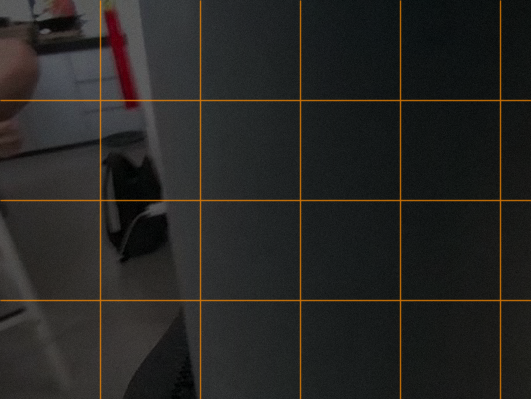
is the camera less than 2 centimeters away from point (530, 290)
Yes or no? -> no
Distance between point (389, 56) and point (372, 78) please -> 0.2 centimeters
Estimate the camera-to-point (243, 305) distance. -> 5.5 centimeters
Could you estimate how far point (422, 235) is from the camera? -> 4.5 centimeters
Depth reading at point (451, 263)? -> 4.6 centimeters
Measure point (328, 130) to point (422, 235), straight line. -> 1.4 centimeters
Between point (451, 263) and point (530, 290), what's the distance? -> 0.9 centimeters
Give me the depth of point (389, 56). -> 4.1 centimeters
